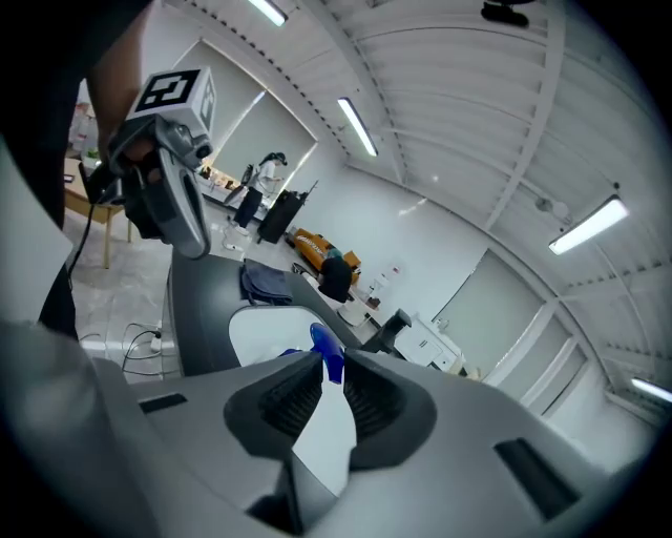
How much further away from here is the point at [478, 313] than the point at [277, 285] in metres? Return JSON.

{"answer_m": 1.76}

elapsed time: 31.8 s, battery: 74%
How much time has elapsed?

31.8 s

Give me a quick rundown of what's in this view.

A fisheye, tilted view of a bright white room with strip lights on the ceiling, seen from a gripper whose dark jaws are around something blue. On the left a person holds another grey gripper device with a black-and-white marker cube on it. Behind the dark table there are other people, some equipment and an orange object.

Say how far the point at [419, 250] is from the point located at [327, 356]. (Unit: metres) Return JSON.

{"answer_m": 3.18}

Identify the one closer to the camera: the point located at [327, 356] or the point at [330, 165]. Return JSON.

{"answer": "point located at [327, 356]"}

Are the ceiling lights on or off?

On

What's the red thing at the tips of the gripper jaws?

It's blue, not red.

